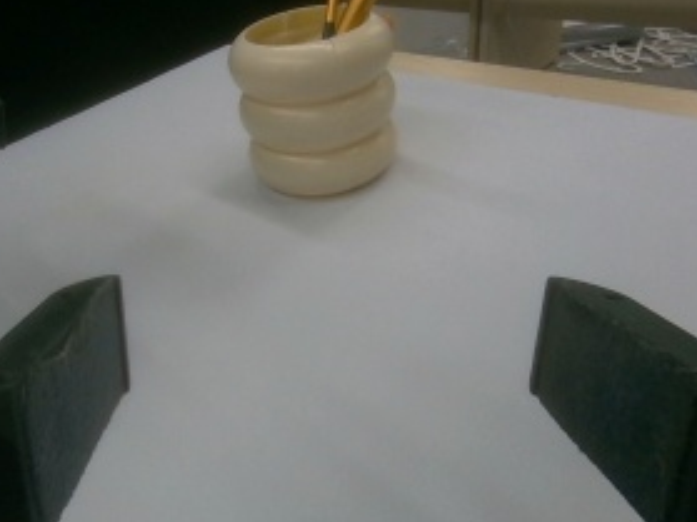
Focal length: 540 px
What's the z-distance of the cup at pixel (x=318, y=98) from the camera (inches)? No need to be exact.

12

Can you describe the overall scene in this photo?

A cream-coloured holder made of three stacked rounded rings stands on a plain white surface, with a few thin sticks poking out of its top. Two dark gripper fingers reach in from the left and right edges. In the background there is a wooden edge, a dark area and a tangle of white cord-like strands.

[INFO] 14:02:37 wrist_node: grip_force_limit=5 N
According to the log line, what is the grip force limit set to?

5 N

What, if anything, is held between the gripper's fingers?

Nothing; the gripper is empty.

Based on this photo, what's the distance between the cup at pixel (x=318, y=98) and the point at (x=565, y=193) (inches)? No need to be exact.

6

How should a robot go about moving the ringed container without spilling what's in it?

Grip it gently around its sides and keep it upright so the sticks inside don't fall out.

